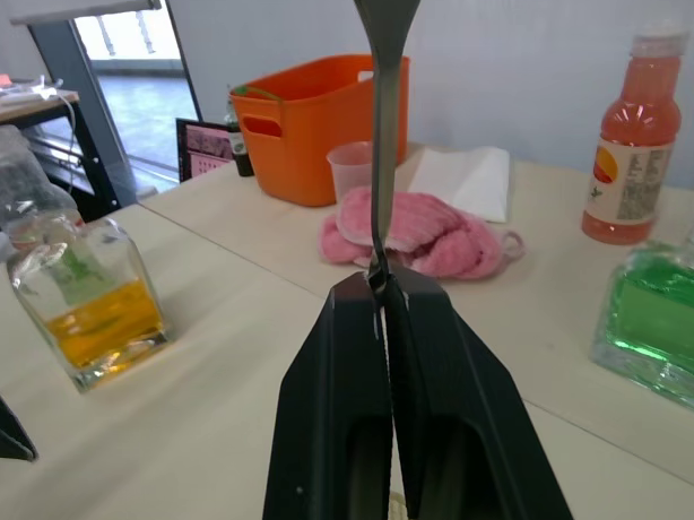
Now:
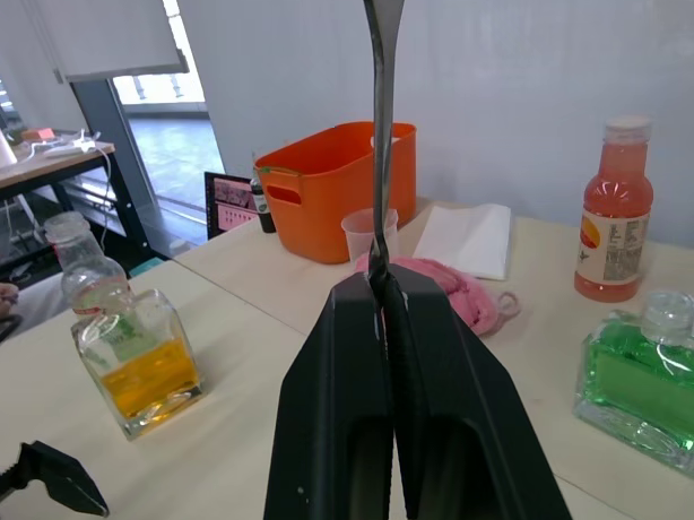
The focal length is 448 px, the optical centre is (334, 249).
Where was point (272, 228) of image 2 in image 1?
[250, 172]
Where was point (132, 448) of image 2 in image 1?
[85, 401]
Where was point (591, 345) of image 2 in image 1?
[620, 279]
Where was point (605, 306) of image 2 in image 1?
[616, 248]
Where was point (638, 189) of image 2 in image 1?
[664, 113]
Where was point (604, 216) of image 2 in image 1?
[624, 145]
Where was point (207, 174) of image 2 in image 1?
[179, 121]
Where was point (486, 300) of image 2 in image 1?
[489, 239]
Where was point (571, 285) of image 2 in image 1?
[578, 228]
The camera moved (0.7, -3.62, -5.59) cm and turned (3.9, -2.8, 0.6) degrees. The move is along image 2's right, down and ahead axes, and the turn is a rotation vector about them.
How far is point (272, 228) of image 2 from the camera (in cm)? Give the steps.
Same point in image 1: (250, 172)
Lens distortion: small
With the camera's turn undone = (250, 172) rotated by (-3.9, 2.8, -0.6) degrees = (273, 204)
Shift in y = 204 - 228 = -24 px
Pixels from centre = 204 - 249 = -45 px
Depth = (focal length * move down - pixels from centre * move ahead) / shift = (448 * (-3.62) - (-45) * (-5.59)) / (-24) = (-1621.76 - 251.55) / (-24) = -1873.31 / (-24) = 78.1 cm
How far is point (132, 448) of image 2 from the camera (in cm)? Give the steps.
Same point in image 1: (85, 401)
Lens distortion: small
With the camera's turn undone = (85, 401) rotated by (-3.9, 2.8, -0.6) degrees = (109, 434)
Shift in x = 109 - 132 = -23 px
Pixels from centre = 109 - 334 = -225 px
Depth = (focal length * move right - pixels from centre * move ahead) / shift = (448 * 0.7 - (-225) * (-5.59)) / (-23) = (313.6 - 1257.75) / (-23) = -944.15 / (-23) = 41.0 cm
